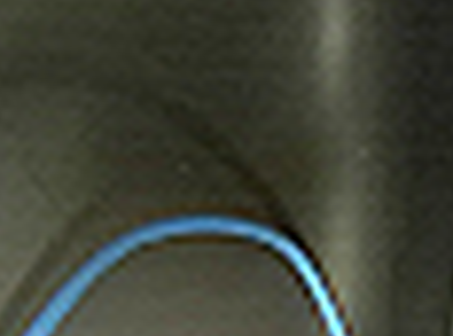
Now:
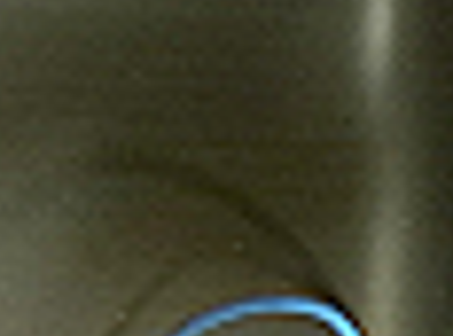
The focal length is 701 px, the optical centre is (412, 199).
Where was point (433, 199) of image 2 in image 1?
[393, 128]
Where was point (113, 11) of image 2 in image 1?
out of view
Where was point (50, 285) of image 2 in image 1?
out of view
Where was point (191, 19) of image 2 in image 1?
out of view
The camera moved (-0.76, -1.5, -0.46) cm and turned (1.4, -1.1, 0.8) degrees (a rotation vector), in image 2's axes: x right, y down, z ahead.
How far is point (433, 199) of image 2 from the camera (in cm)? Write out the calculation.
Match in image 1: (393, 128)
Lens distortion: small
Corrected for the turn = (393, 128) rotated by (-1.4, 1.1, -0.8) degrees = (406, 145)
Disparity in y = 145 - 199 = -54 px
Pixels from centre = 145 - 199 = -54 px
Depth = (focal length · move down - pixels from centre · move ahead) / disparity = (701 · (-1.5) - (-54) · (-0.46)) / (-54) = (-1051.5 - 24.84) / (-54) = -1076.34 / (-54) = 19.9 cm
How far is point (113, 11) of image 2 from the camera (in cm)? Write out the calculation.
Match in image 1: out of view, so can't triangulate
Estimated depth ≈ 14.9 cm
